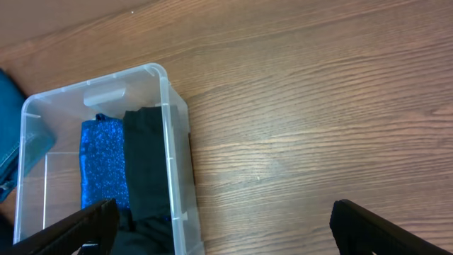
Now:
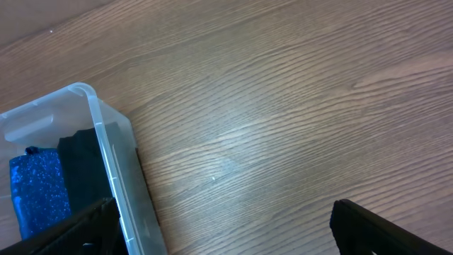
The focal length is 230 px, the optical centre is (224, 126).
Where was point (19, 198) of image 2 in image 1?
[85, 157]
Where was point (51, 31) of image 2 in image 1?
[132, 12]
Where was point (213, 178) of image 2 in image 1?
[258, 178]
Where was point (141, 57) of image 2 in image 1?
[208, 47]
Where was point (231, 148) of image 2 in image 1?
[281, 152]
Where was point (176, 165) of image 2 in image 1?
[224, 157]
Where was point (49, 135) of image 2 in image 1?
[117, 106]
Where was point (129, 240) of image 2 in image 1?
[175, 219]
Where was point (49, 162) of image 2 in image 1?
[113, 130]
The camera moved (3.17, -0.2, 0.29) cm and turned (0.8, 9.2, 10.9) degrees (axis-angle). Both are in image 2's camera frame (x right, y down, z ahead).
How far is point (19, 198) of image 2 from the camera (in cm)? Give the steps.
Match in image 1: (85, 157)
Lens distortion: small
Corrected for the turn = (85, 157) rotated by (-0.8, -9.2, -10.9) degrees = (39, 197)
Disparity in x = 39 - 19 = 20 px
Pixels from centre = 39 - 224 = -185 px
Depth = (focal length * move right - pixels from centre * move ahead) / disparity = (230 * 3.17 - (-185) * 0.29) / 20 = (729.1 - (-53.65)) / 20 = 782.75 / 20 = 39.1 cm
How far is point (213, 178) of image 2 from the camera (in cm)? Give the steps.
Match in image 1: (258, 178)
Lens distortion: small
Corrected for the turn = (258, 178) rotated by (-0.8, -9.2, -10.9) degrees = (230, 177)
Disparity in x = 230 - 213 = 17 px
Pixels from centre = 230 - 224 = 6 px
Depth = (focal length * move right - pixels from centre * move ahead) / disparity = (230 * 3.17 - 6 * 0.29) / 17 = (729.1 - 1.74) / 17 = 727.36 / 17 = 42.8 cm
